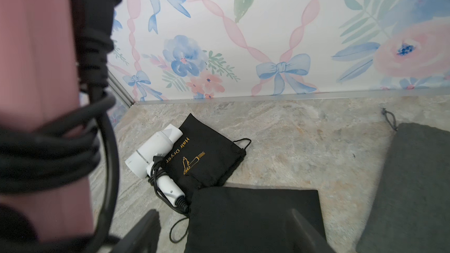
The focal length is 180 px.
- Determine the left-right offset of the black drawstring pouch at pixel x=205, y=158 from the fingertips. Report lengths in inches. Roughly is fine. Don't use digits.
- left: two inches
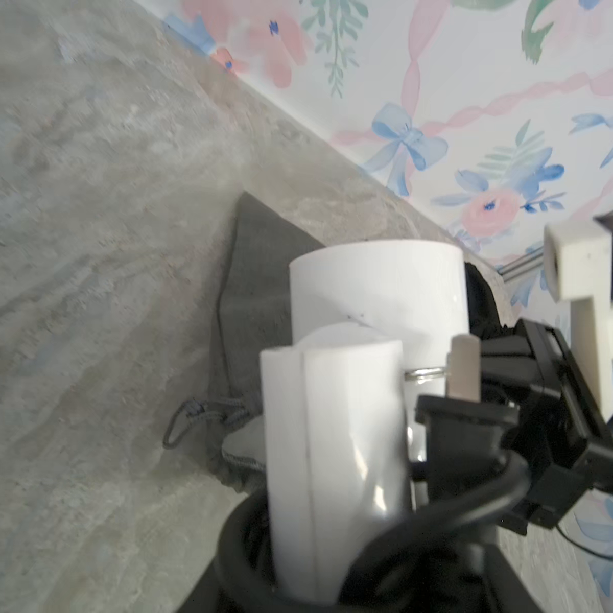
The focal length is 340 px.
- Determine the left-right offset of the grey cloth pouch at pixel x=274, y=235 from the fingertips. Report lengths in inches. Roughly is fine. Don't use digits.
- left: three inches
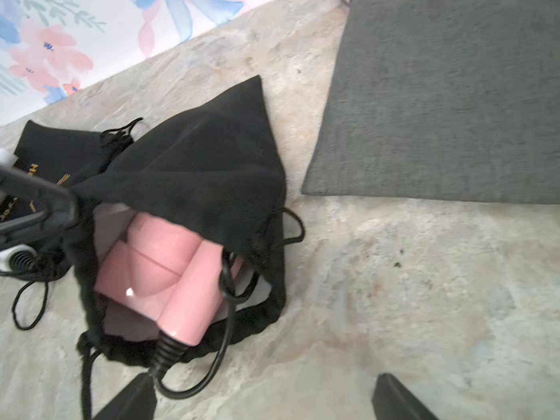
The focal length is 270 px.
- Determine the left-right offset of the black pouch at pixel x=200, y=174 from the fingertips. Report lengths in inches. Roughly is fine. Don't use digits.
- left: two inches
